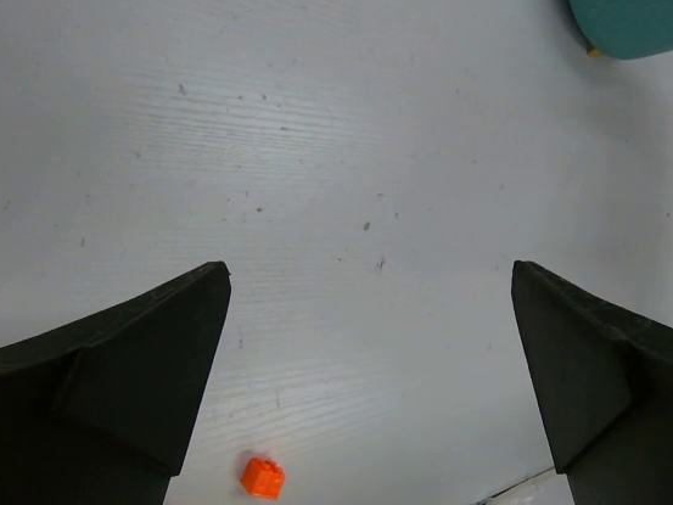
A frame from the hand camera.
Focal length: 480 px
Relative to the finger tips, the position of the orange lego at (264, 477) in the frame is lower.
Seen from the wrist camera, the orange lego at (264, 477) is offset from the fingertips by 2.3 in left.
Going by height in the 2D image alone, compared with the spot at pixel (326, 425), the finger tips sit higher.
